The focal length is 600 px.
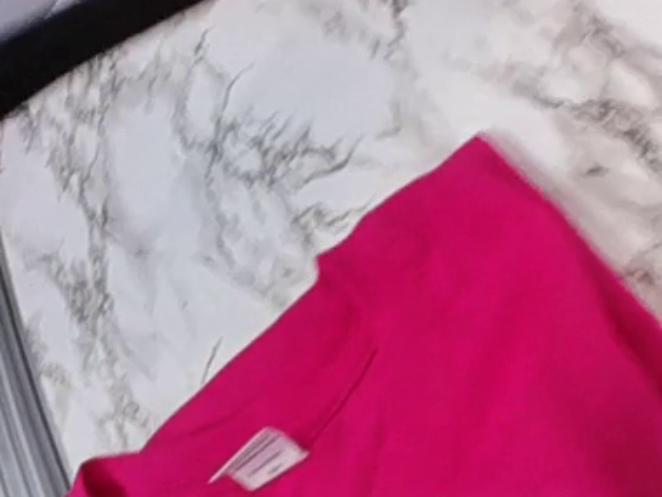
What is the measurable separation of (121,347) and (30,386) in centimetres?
10.1

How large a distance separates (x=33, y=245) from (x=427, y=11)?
304mm

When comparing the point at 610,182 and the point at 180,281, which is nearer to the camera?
the point at 610,182

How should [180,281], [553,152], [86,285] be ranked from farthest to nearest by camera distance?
[86,285]
[180,281]
[553,152]

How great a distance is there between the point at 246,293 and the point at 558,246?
13.8cm

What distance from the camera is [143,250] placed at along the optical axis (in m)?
0.313

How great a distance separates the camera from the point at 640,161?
184 mm

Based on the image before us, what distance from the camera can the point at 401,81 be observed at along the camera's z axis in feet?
0.812

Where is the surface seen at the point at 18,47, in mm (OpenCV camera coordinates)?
(-49, -32, 83)

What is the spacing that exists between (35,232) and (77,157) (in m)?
0.063

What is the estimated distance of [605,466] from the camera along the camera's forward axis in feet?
0.546

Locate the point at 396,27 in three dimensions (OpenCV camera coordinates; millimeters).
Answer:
(30, -99, 256)

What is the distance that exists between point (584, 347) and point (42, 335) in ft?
1.042

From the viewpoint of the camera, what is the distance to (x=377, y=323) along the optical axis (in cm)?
21.4

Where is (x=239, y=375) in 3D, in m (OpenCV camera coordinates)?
(-0.036, 0.051, 0.236)

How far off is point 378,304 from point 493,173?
0.061 meters

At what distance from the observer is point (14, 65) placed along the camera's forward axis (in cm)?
8.3

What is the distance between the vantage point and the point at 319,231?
25.1cm

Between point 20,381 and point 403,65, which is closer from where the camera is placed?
point 403,65

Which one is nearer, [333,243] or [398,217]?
[398,217]

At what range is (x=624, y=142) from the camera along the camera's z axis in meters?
0.189

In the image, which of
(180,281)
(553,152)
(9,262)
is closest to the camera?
(553,152)

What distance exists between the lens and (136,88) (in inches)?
14.17
